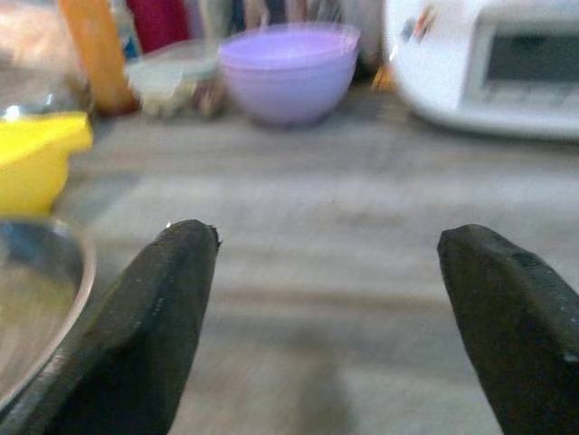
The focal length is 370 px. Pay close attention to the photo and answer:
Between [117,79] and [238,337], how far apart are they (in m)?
0.381

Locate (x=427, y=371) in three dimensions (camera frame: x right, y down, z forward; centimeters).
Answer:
(5.2, 6.1, 13.9)

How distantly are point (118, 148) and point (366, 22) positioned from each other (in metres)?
0.364

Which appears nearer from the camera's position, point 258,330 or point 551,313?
point 551,313

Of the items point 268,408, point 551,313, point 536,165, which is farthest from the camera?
point 536,165

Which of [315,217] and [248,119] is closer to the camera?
[315,217]

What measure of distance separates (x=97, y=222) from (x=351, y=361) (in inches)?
7.44

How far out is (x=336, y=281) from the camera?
0.184 meters

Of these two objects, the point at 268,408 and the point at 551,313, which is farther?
the point at 268,408

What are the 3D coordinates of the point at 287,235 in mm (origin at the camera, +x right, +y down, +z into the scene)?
(-2, 14, 219)

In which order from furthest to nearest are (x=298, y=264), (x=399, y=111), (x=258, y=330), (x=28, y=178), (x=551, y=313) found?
(x=399, y=111) → (x=28, y=178) → (x=298, y=264) → (x=258, y=330) → (x=551, y=313)

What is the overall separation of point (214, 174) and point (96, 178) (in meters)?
0.099

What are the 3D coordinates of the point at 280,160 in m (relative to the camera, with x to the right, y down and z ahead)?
(-0.008, -0.043, 0.307)

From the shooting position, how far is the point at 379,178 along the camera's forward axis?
270 millimetres

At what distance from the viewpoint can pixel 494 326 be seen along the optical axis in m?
0.074

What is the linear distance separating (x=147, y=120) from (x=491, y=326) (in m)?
0.422

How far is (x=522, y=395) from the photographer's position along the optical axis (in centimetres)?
6.6

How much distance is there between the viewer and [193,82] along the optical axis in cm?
38.4

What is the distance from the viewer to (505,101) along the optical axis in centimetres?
29.1

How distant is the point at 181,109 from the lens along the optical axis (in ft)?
1.330

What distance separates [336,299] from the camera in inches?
6.82

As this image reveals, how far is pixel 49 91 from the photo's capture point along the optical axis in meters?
0.356

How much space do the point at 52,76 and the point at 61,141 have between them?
0.624ft
